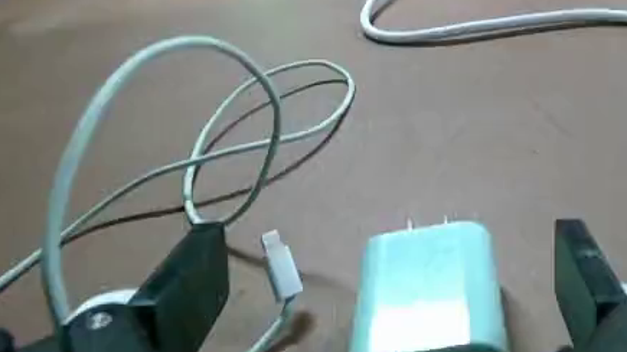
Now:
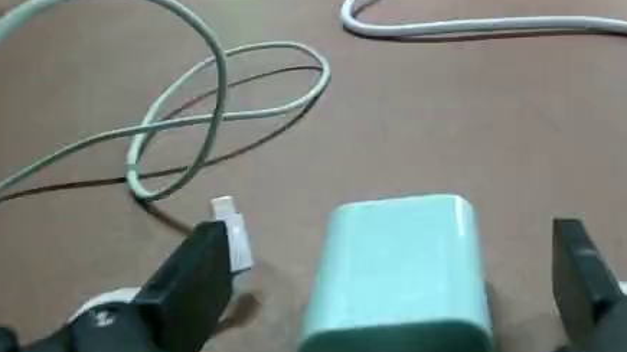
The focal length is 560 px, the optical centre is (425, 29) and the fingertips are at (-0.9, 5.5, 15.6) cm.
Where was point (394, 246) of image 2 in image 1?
[420, 276]
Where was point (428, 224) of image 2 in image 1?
[448, 253]
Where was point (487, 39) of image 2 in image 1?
[501, 38]
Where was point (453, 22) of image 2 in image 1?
[466, 24]
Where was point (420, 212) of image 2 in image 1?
[441, 241]
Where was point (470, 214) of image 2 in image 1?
[486, 238]
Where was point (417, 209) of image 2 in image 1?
[438, 238]
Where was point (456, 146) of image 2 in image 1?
[474, 159]
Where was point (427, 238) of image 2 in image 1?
[447, 267]
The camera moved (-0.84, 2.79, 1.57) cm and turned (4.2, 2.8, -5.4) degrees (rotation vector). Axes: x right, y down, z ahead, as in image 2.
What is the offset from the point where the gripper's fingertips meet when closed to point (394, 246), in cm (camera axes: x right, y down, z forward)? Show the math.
Match in image 1: (420, 276)
Lens distortion: small
Corrected for the turn = (420, 276) rotated by (-4.2, -2.8, 5.4) degrees = (366, 325)
Shift in y = 325 - 246 = 79 px
Pixels from centre = 325 - 29 = 296 px
Depth = (focal length * move down - pixels from centre * move ahead) / shift = (560 * 2.79 - 296 * 1.57) / 79 = (1562.4 - 464.72) / 79 = 1097.68 / 79 = 13.9 cm
Right of the camera = (x - centre x) * depth / focal length = (394 - 425) * 13.9 / 560 = -0.8 cm
Down from the camera = (y - centre y) * depth / focal length = (246 - 29) * 13.9 / 560 = 5.4 cm
Offset = (right, down, depth) - fingertips = (-0.8, 5.4, 13.9) - (-0.9, 5.5, 15.6) = (0.1, -0.1, -1.7) cm
Would the fingertips close on that exact spot? yes
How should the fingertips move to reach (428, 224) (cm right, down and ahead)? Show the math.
Match in image 1: (448, 253)
Lens distortion: small
Corrected for the turn = (448, 253) rotated by (-4.2, -2.8, 5.4) degrees = (397, 302)
Shift in y = 302 - 224 = 78 px
Pixels from centre = 302 - 29 = 273 px
Depth = (focal length * move down - pixels from centre * move ahead) / shift = (560 * 2.79 - 273 * 1.57) / 78 = (1562.4 - 428.61) / 78 = 1133.79 / 78 = 14.5 cm
Right of the camera = (x - centre x) * depth / focal length = (428 - 425) * 14.5 / 560 = 0.1 cm
Down from the camera = (y - centre y) * depth / focal length = (224 - 29) * 14.5 / 560 = 5.0 cm
Offset = (right, down, depth) - fingertips = (0.1, 5.0, 14.5) - (-0.9, 5.5, 15.6) = (1.0, -0.5, -1.1) cm
Would the fingertips close on that exact spot? yes
